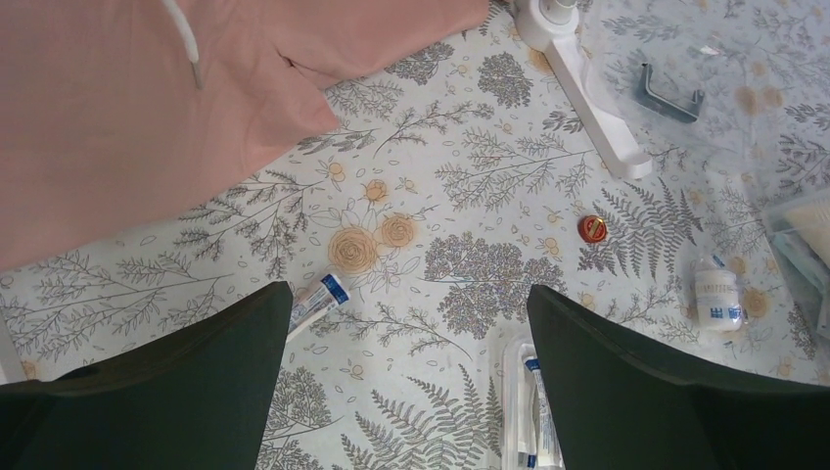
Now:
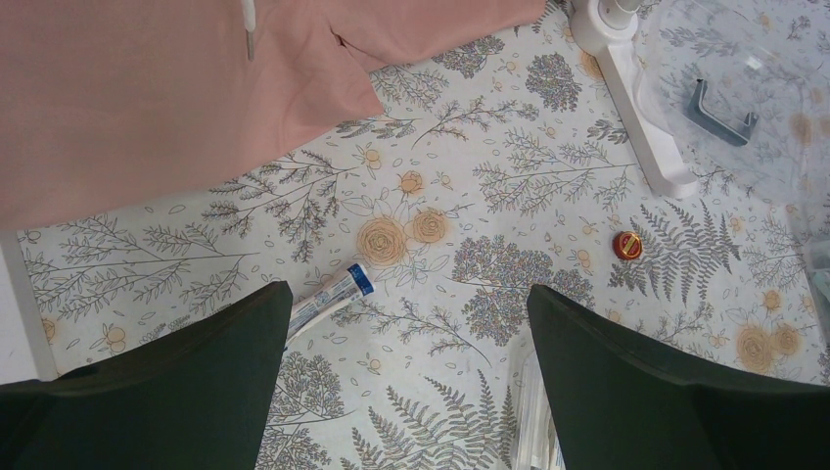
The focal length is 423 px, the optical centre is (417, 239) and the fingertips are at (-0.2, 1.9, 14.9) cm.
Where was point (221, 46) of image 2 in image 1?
[169, 79]
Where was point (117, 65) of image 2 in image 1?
[62, 107]
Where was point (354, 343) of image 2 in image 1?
[335, 352]
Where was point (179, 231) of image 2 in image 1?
[152, 261]
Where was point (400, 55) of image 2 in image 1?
[352, 69]
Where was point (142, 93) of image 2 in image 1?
[92, 131]
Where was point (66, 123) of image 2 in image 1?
[21, 167]
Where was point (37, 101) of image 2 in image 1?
out of view
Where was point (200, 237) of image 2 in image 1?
[173, 265]
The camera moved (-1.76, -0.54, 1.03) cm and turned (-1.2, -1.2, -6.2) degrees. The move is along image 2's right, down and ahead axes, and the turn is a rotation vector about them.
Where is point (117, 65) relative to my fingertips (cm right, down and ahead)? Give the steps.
Same point in image 1: (62, 107)
Lens distortion: small, but the parallax is too slight for a reliable depth
Depth by eye ≈ 15.6 cm
Right of the camera ≈ -11.2 cm
Down from the camera ≈ -6.5 cm
Offset = (right, down, depth) - fingertips = (-11.2, -6.5, 15.6) - (-0.2, 1.9, 14.9) = (-11.0, -8.4, 0.7) cm
Between the fingers? no
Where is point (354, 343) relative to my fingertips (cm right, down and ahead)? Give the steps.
Same point in image 1: (335, 352)
Lens distortion: small
With the camera's turn undone = (335, 352) rotated by (1.2, 1.2, 6.2) degrees = (333, 333)
Disparity in x = 333 - 354 = -21 px
Pixels from centre = 333 - 417 = -84 px
Depth = (focal length * move right - pixels from centre * move ahead) / disparity = (423 * (-1.76) - (-84) * 1.03) / (-21) = (-744.48 - (-86.52)) / (-21) = -657.96 / (-21) = 31.3 cm
Right of the camera = (x - centre x) * depth / focal length = (354 - 417) * 31.3 / 423 = -4.7 cm
Down from the camera = (y - centre y) * depth / focal length = (343 - 239) * 31.3 / 423 = 7.7 cm
Offset = (right, down, depth) - fingertips = (-4.7, 7.7, 31.3) - (-0.2, 1.9, 14.9) = (-4.5, 5.8, 16.4) cm
Between the fingers? no
